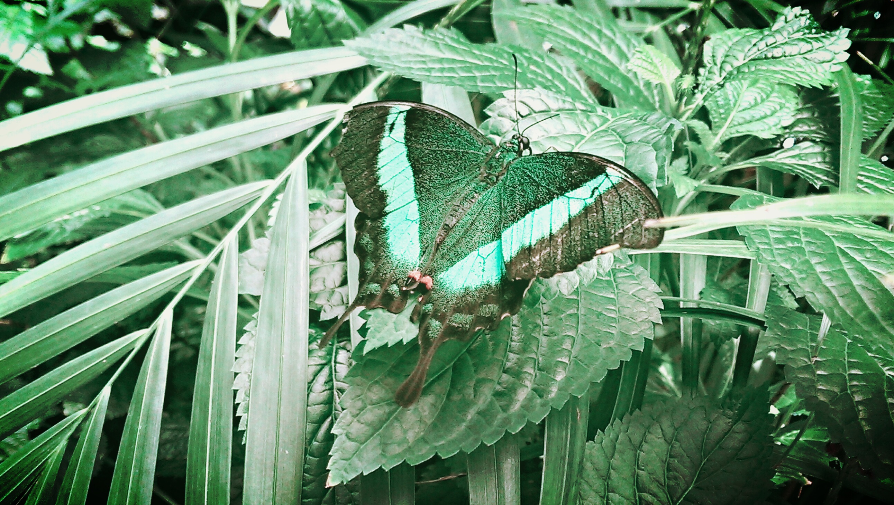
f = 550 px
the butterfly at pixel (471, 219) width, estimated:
7 cm
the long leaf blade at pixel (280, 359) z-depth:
13 cm
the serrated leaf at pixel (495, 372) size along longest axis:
8 cm
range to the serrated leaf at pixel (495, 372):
13 cm
